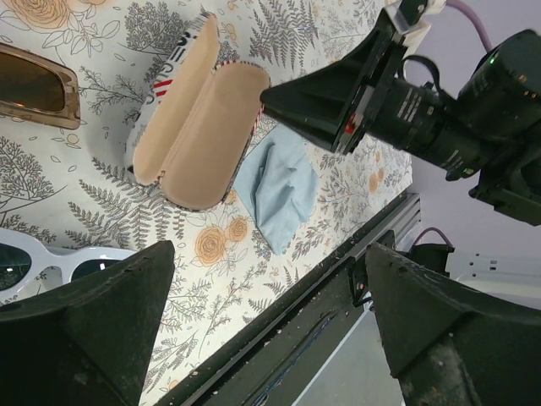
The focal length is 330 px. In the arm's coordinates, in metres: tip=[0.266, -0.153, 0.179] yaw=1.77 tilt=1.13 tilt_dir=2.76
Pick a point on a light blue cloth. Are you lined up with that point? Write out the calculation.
Light blue cloth: at (276, 181)
Spot straight below the gripper: (106, 226)
Offset right in the image ~ 0.195 m
Offset up in the image ~ 0.046 m
Image right, in the arm's axes = (cos(yaw), sin(yaw)) = (cos(1.77), sin(1.77)) = (-0.198, 0.980)
Image up, in the arm's axes = (-sin(yaw), cos(yaw)) = (-0.980, -0.198)
Move = offset right * image right + offset up * image up = 0.195 * (-0.198, 0.980) + 0.046 * (-0.980, -0.198) = (-0.084, 0.182) m
New position = tip + move = (0.266, -0.153) + (-0.084, 0.182) = (0.182, 0.029) m
Length of the move = sqrt((-0.084)**2 + 0.182**2) = 0.200 m
Lined up (within 0.02 m)? 0.200 >= 0.02, so no
